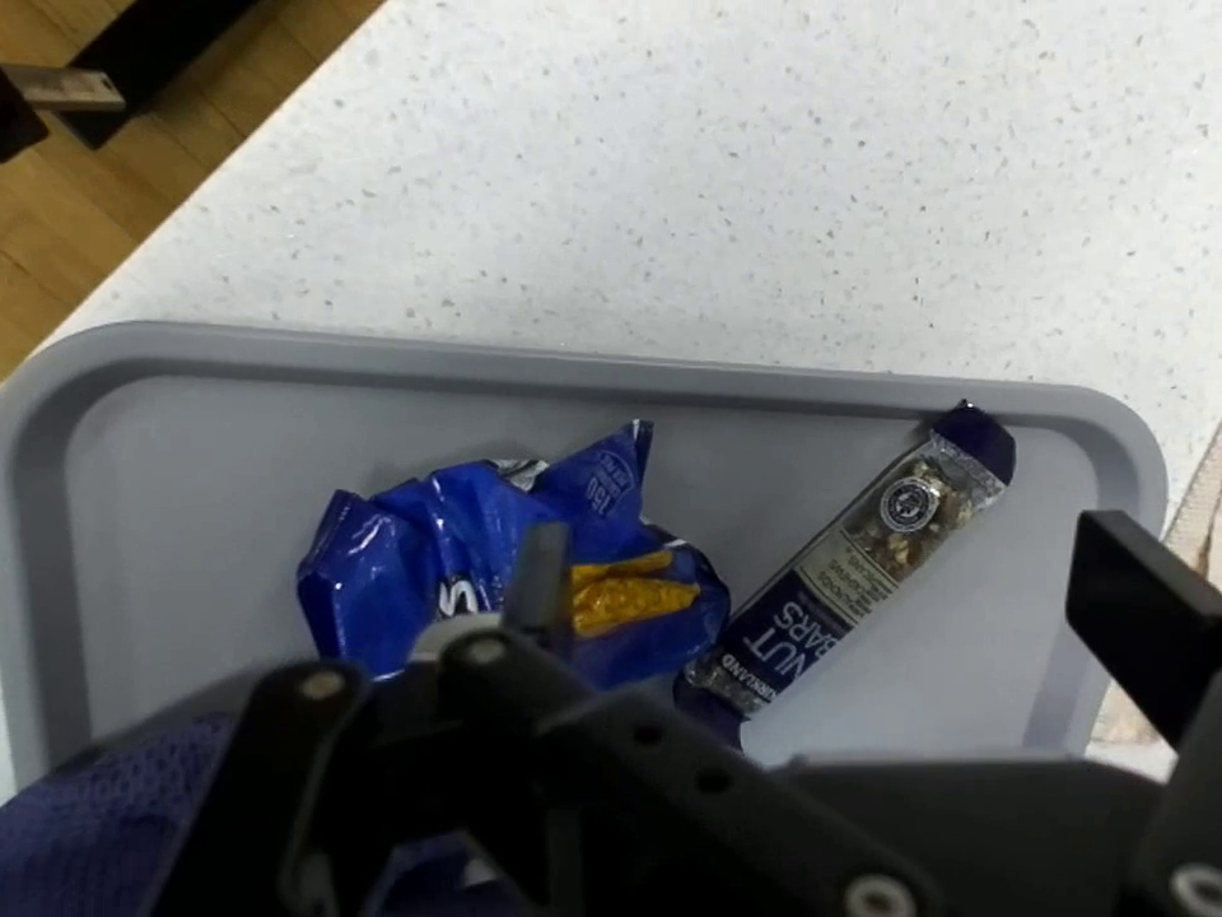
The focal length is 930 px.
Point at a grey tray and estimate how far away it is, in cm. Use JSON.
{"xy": [181, 497], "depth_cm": 31.0}
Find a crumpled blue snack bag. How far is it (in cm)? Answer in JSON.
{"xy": [399, 559], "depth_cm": 28.2}
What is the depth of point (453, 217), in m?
0.29
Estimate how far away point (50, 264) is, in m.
1.09
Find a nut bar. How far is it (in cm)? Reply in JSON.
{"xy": [843, 575], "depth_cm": 33.8}
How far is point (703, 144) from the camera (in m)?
0.30
